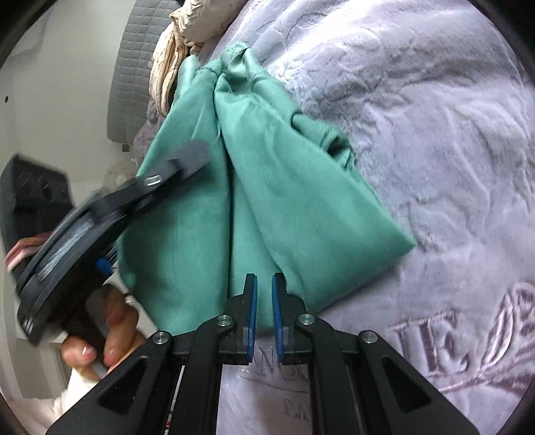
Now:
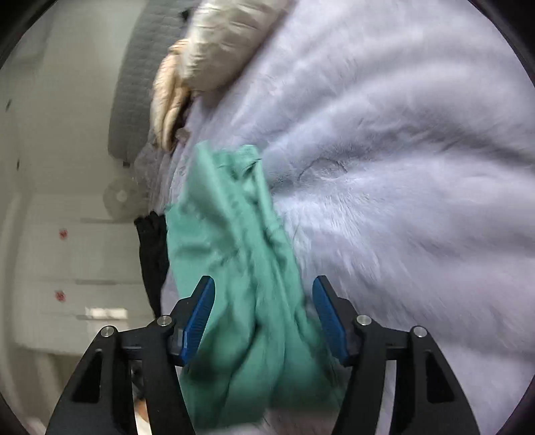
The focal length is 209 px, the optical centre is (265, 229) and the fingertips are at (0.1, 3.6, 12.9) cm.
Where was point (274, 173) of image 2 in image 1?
[265, 47]
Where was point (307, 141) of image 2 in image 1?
[292, 10]
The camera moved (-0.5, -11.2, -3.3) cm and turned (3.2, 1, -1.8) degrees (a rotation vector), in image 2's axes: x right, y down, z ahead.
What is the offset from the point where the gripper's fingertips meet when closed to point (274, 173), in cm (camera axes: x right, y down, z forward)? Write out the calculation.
Same point in image 1: (265, 47)
Lens distortion: too large to triangulate
Depth by eye ≈ 18.0 cm
Right of the camera ≈ 0.9 cm
Down from the camera ≈ -5.0 cm
From the fingertips = (right, down, depth) - fingertips = (0.9, -5.0, 18.0) - (0.1, 3.6, 12.9) = (0.8, -8.6, 5.1) cm
If I closed now, would that point be between the fingertips? no
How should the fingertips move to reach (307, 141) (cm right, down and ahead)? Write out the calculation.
Same point in image 1: (292, 10)
Lens distortion: too large to triangulate
Depth by eye ≈ 14.7 cm
Right of the camera ≈ 3.3 cm
Down from the camera ≈ -6.7 cm
From the fingertips = (right, down, depth) - fingertips = (3.3, -6.7, 14.7) - (0.1, 3.6, 12.9) = (3.2, -10.3, 1.8) cm
If I closed now, would that point be between the fingertips? no
